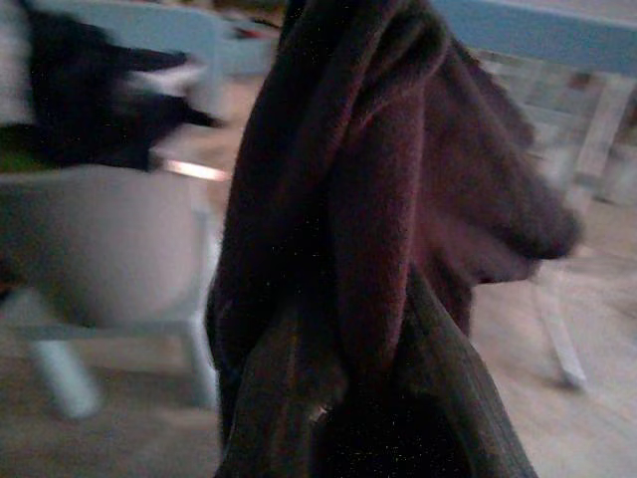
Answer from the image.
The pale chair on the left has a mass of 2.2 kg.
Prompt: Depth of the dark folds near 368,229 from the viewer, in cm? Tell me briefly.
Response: It's roughly 6.3 centimetres from the lens.

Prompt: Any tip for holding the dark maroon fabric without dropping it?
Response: Pinch a thick fold firmly

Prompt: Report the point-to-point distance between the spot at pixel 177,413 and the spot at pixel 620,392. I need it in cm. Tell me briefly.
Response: It's about 100.4 centimetres.

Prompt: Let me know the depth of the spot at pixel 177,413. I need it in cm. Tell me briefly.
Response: Estimated at 83.8 centimetres.

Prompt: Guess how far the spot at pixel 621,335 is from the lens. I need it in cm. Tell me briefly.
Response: The camera is 106.5 centimetres from the spot at pixel 621,335.

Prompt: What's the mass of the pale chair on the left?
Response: The pale chair's mass is 2.2 kg.

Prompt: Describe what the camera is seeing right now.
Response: A dark maroon cloth hangs bunched up close to the camera between dark gripper jaws, with a pale plastic chair and a blue-edged table blurred behind it.

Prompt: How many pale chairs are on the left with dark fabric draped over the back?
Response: Just one

